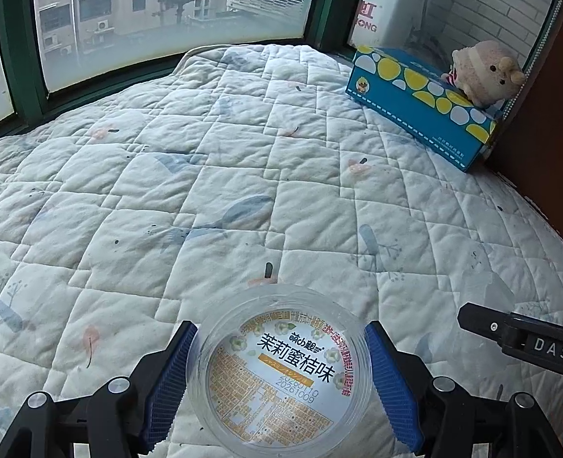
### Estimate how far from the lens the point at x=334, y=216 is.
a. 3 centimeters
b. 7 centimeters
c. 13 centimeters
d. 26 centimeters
d

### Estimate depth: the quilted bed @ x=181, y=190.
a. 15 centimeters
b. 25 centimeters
b

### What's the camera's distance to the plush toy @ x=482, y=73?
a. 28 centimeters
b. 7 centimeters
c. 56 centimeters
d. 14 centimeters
a

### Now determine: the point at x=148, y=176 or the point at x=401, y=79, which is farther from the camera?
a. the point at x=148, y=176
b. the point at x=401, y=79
b

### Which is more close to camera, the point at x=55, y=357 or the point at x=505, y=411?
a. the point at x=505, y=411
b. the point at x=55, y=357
a

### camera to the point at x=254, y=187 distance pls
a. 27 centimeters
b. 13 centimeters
a

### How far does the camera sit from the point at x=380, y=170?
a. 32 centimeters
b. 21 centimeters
a

